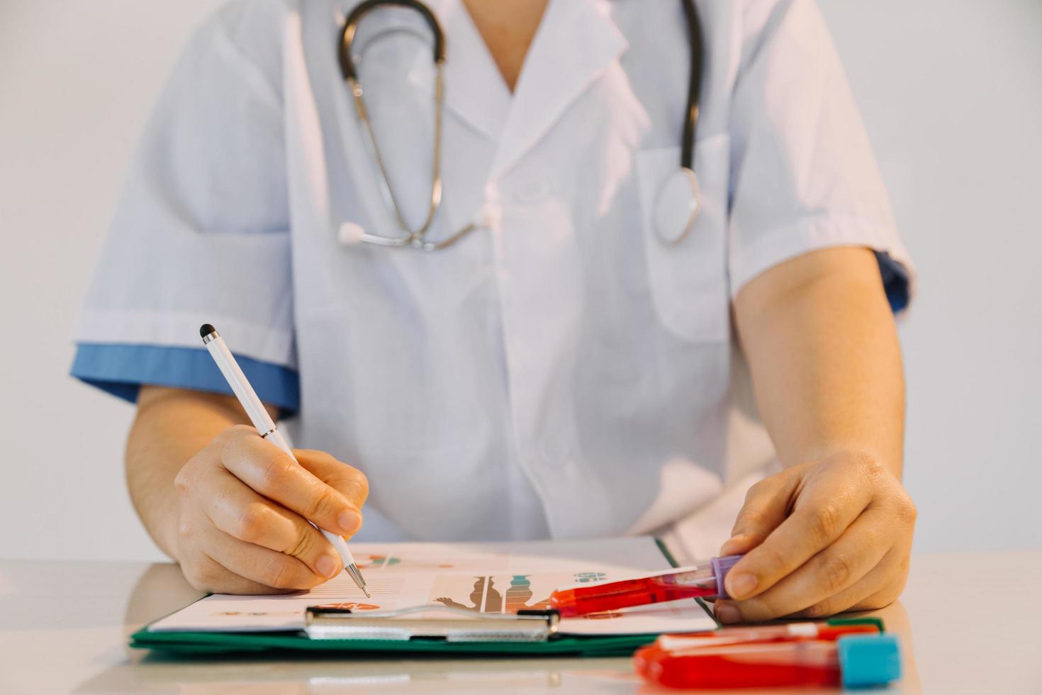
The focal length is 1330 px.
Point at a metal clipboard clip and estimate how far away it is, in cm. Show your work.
Position in the image: (429, 624)
Edge pixels: (304, 624), (558, 624)
Span in pixels = 558 - 304 = 254 px
Physical span: about 8.9 cm
Distance from the camera = focal length * physical span / span in pixels = 1330 * 8.9 / 254 = 46.6 cm
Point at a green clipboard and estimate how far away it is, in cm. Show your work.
Position in the image: (385, 647)
Edge pixels: (130, 643), (656, 635)
Span in pixels = sqrt((656 - 130)^2 + (643 - 635)^2) = 526 px
Physical span: about 18.4 cm
Distance from the camera = focal length * physical span / span in pixels = 1330 * 18.4 / 526 = 46.5 cm
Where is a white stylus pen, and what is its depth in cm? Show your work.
Position in the image: (268, 430)
Edge pixels: (203, 325), (368, 594)
Span in pixels = sqrt((368 - 203)^2 + (594 - 325)^2) = 316 px
Physical span: about 12.9 cm
Distance from the camera = focal length * physical span / span in pixels = 1330 * 12.9 / 316 = 54.3 cm
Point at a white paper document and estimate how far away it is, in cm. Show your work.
Position in the image: (461, 586)
Edge pixels: (149, 628), (691, 599)
Span in pixels = sqrt((691 - 149)^2 + (628 - 599)^2) = 543 px
Physical span: about 22.3 cm
Distance from the camera = focal length * physical span / span in pixels = 1330 * 22.3 / 543 = 54.6 cm
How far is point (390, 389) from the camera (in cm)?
75.9
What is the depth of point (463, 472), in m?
0.751
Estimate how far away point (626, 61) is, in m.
0.775
